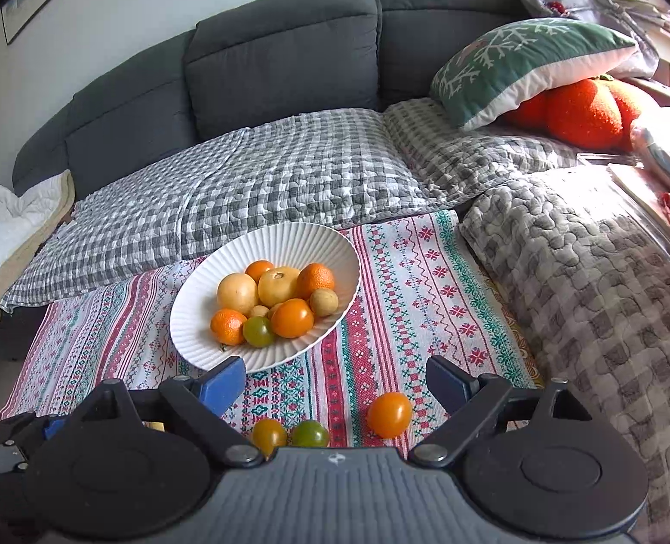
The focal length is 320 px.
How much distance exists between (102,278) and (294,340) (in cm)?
42.9

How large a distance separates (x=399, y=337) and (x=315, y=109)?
709 mm

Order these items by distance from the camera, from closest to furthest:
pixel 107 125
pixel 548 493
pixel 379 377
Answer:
pixel 548 493 → pixel 379 377 → pixel 107 125

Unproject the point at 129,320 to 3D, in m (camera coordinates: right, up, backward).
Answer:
(-0.297, -0.067, -0.389)

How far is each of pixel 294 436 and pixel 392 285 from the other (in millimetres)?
181

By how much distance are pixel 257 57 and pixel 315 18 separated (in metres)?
0.190

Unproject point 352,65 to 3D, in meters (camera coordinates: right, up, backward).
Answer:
(0.045, 0.540, -0.709)

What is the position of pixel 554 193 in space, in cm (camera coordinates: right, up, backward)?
(23.9, 8.9, -28.2)

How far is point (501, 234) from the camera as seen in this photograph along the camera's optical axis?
12.13 inches

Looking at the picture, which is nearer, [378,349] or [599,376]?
[599,376]

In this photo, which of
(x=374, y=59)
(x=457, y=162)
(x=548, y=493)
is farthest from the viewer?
(x=374, y=59)

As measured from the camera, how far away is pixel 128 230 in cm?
47.6

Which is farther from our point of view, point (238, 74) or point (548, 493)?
point (238, 74)

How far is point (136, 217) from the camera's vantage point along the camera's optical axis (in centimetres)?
49.3

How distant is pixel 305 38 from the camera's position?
2.232 feet

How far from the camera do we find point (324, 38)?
67.5cm

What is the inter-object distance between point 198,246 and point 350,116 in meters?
0.486

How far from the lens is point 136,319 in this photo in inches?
15.23

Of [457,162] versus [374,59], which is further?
[374,59]

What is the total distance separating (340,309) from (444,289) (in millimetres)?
113

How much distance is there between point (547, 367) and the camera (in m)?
0.220

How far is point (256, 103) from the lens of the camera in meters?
0.776

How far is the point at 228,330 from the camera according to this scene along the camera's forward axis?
0.914 ft
